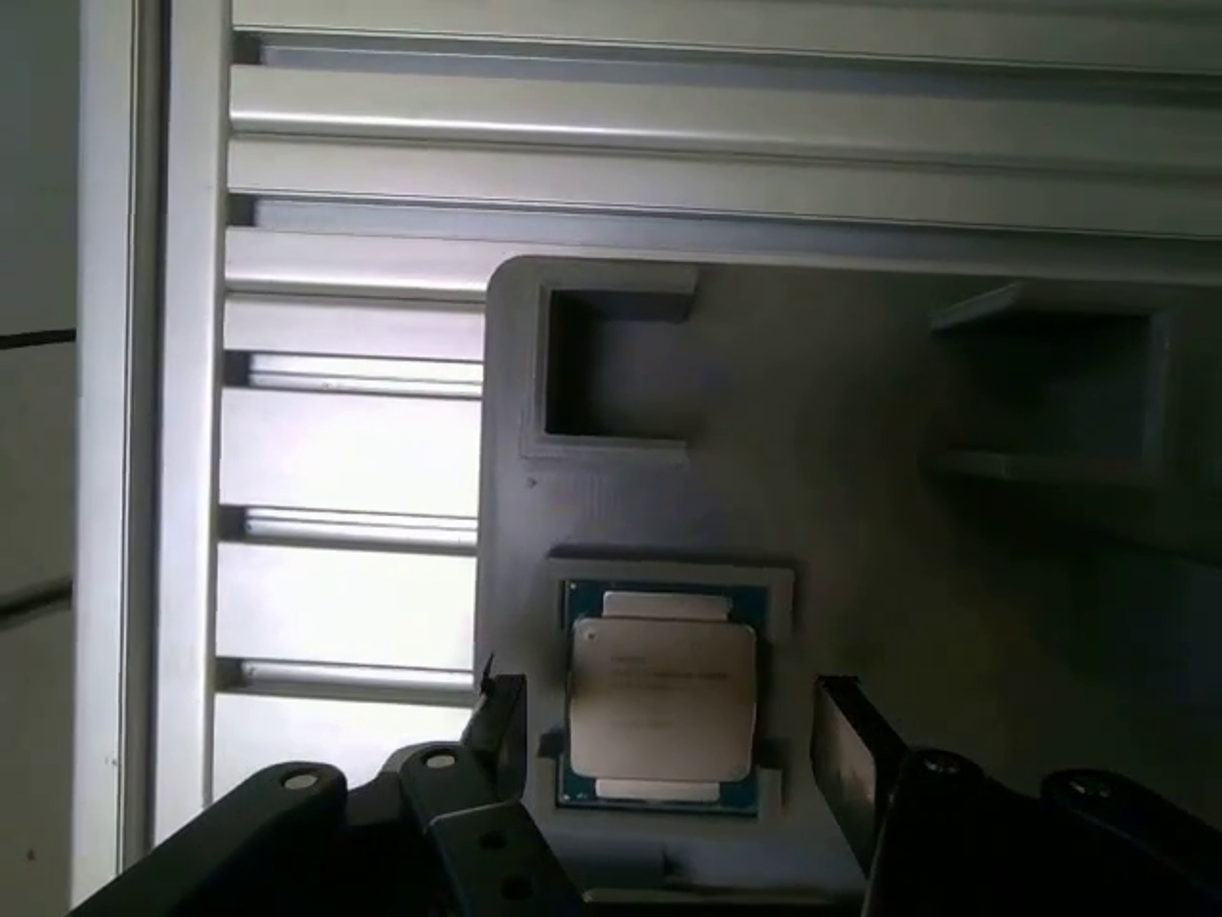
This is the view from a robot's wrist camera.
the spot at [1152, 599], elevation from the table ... 36 mm.
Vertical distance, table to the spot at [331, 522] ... 0 mm.
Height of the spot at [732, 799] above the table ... 18 mm.
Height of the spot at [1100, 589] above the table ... 17 mm.
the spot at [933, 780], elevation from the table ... 86 mm.
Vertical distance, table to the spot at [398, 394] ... 0 mm.
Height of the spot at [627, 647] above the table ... 22 mm.
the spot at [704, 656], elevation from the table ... 22 mm.
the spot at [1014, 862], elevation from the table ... 92 mm.
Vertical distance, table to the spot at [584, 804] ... 15 mm.
